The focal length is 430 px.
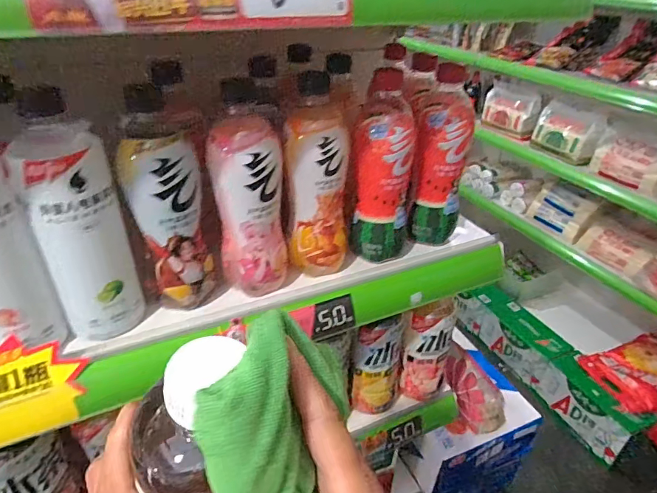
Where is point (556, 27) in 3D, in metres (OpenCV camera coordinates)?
(0.996, -0.954, 1.883)

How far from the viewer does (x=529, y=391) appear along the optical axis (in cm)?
182.4

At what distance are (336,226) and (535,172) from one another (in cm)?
187.9

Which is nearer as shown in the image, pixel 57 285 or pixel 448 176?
pixel 57 285

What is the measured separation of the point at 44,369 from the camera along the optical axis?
1.183ft

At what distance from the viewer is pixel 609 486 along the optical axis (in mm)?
1593

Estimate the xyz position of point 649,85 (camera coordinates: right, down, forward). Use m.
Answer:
(1.118, -0.558, 1.502)

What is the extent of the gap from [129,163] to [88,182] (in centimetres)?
3.7

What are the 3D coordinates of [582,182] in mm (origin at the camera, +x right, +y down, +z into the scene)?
(1008, -254, 1717)

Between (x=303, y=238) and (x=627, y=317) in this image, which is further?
(x=627, y=317)

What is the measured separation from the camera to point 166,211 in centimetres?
37.4

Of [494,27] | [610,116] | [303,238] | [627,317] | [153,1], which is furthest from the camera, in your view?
[494,27]

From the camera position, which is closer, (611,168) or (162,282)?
(162,282)

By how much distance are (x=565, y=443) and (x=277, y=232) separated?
5.993 feet

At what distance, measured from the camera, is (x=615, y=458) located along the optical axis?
1.516 m

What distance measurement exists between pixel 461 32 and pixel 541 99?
70.5 cm

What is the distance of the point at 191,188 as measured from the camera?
1.244 ft

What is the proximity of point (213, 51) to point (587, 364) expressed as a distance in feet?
5.799

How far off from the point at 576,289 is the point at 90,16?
2104 millimetres

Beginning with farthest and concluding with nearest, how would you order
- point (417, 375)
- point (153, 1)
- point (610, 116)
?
point (610, 116), point (417, 375), point (153, 1)

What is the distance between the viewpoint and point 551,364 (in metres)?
1.658

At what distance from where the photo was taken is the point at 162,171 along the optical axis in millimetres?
357

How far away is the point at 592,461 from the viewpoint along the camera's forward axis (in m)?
1.643
